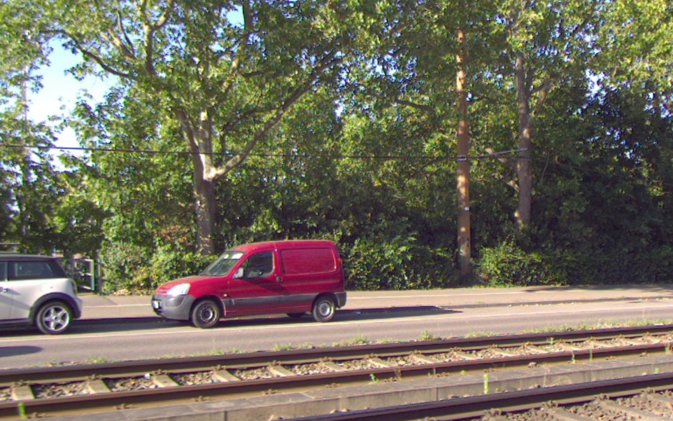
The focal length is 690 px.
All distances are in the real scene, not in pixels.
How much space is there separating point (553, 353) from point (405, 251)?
49.3 feet

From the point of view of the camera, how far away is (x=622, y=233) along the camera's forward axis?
28814mm

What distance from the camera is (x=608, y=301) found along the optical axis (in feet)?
64.9

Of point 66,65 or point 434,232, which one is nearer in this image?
point 66,65

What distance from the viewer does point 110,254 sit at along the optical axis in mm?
19820

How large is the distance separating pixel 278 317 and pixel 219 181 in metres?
9.93

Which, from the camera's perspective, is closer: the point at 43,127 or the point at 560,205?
the point at 43,127

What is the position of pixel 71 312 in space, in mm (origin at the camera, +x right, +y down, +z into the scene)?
(-4940, 1839, 13079)

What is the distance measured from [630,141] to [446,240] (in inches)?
427

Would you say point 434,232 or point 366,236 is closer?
point 366,236

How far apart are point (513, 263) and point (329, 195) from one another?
762 centimetres

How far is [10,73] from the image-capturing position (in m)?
21.2

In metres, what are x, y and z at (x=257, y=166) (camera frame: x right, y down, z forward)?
(-3.07, -1.65, 27.16)

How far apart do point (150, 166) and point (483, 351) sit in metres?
16.8

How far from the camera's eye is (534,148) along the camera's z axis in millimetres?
29032

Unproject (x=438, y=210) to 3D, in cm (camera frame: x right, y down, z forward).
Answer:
(386, 2, 2573)

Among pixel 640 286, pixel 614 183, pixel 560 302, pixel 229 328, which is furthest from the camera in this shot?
pixel 614 183

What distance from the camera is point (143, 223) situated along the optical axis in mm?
22697

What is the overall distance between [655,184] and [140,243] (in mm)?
22819

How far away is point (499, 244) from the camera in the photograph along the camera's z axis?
84.5ft

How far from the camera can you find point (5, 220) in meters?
21.3

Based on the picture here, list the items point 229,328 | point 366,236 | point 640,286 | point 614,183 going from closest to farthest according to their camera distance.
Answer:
point 229,328 < point 366,236 < point 640,286 < point 614,183

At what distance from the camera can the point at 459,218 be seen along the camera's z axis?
2551 centimetres
